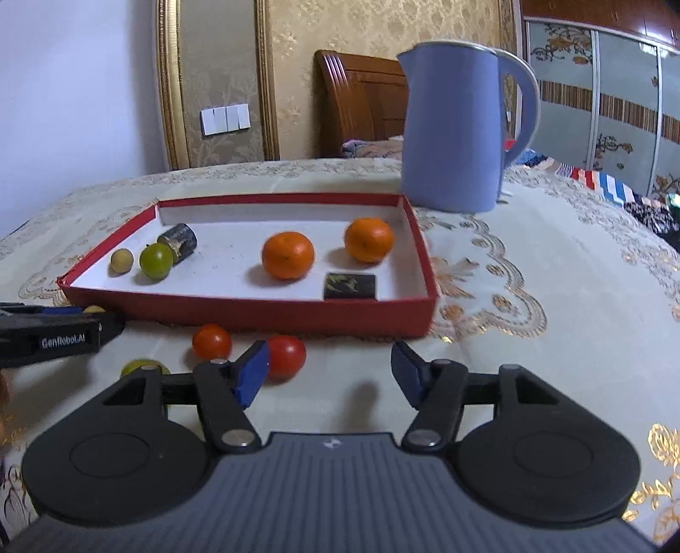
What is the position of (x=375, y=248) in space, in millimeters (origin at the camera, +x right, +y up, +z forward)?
(37, 17, 267)

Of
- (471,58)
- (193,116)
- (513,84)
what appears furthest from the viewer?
(513,84)

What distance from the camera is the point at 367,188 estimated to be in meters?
0.484

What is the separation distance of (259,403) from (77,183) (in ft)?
3.494

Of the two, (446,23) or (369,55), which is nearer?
(369,55)

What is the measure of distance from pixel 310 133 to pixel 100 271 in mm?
1138

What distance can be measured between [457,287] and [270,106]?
1053 mm

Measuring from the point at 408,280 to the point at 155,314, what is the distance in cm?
20.5

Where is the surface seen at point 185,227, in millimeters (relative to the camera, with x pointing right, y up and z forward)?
(-148, 42, 297)

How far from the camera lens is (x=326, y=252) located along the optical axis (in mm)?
303

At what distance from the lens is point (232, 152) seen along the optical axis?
1.036 meters

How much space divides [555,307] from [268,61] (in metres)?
1.146

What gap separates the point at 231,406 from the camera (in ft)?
0.225

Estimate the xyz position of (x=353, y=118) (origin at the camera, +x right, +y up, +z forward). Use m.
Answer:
(0.093, 0.619, 1.206)

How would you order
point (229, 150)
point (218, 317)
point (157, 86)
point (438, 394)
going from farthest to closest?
point (229, 150), point (157, 86), point (218, 317), point (438, 394)

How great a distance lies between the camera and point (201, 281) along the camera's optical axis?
27.1 centimetres

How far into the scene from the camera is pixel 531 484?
0.037 m

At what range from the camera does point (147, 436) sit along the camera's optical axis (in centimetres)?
5.0

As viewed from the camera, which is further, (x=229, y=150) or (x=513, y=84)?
(x=513, y=84)

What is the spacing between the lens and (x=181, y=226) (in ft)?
0.978

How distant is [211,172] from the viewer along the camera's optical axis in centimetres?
63.7

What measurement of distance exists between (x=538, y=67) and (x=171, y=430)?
3947 mm

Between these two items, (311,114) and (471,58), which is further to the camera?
(311,114)
